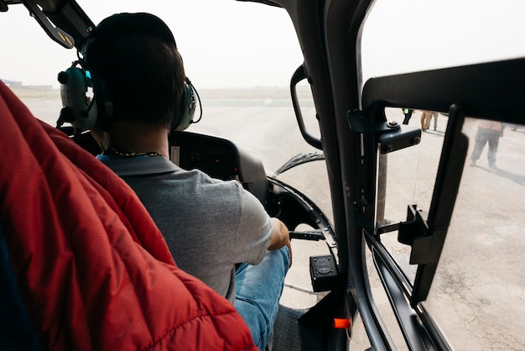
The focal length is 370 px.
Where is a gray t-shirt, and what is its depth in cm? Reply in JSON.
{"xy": [200, 218], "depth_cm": 58.3}
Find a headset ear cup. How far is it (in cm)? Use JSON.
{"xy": [76, 98], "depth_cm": 69.0}
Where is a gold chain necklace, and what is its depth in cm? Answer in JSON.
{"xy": [129, 153], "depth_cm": 61.6}
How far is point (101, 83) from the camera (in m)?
0.61
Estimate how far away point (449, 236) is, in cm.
54.7
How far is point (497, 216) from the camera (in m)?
0.48
